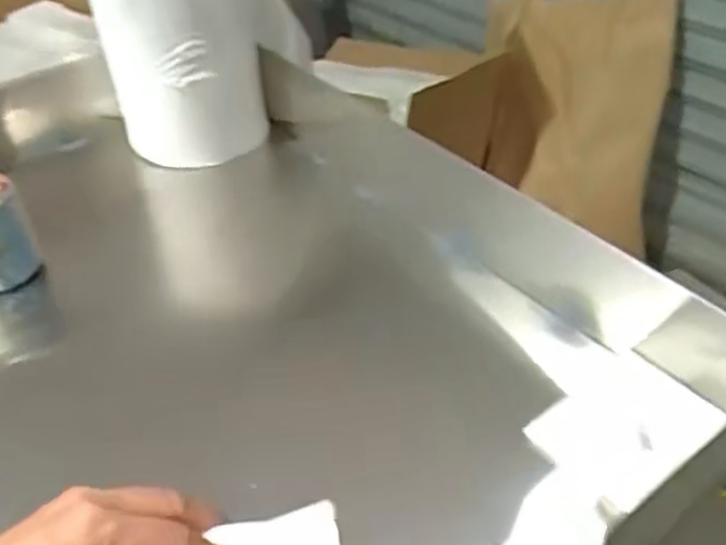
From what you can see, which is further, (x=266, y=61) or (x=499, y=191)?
(x=266, y=61)

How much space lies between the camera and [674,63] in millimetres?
1720

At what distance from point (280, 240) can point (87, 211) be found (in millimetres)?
247

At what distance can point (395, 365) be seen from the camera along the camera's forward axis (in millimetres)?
997

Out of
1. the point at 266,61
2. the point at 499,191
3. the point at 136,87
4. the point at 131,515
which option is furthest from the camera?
the point at 266,61

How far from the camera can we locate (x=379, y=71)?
2056mm

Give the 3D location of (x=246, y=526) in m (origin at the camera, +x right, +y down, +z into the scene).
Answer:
(-0.061, 0.132, 0.374)

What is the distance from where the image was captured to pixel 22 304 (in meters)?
0.721

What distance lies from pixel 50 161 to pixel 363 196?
0.393m

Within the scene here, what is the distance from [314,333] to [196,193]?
9.77 inches

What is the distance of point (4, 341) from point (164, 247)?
294 millimetres

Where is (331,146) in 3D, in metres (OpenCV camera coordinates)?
(-0.038, -0.151, 0.889)

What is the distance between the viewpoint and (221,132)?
0.892 metres

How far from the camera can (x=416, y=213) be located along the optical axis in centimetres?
77.0

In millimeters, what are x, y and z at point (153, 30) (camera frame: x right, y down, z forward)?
(-222, -255, 787)

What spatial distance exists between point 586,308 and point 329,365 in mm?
489

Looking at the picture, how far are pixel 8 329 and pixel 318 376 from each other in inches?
17.12

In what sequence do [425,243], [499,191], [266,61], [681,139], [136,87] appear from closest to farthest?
[499,191] < [425,243] < [136,87] < [266,61] < [681,139]

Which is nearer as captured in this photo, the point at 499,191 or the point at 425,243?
the point at 499,191

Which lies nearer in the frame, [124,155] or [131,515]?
[131,515]

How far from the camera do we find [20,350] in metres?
0.746

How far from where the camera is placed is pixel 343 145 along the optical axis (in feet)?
2.879

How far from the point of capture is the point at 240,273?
1.009 metres
